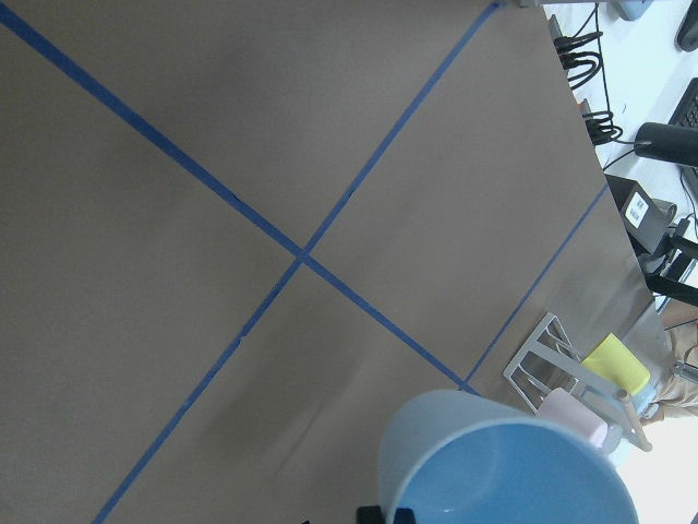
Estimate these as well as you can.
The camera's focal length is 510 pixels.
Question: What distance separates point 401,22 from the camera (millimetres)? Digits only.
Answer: 488

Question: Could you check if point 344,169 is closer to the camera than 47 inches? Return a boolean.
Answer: True

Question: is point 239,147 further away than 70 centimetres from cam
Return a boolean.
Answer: False

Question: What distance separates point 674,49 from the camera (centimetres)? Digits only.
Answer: 98.8

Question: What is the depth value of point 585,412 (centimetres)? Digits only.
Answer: 74.2

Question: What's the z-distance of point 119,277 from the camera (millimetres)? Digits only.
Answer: 416

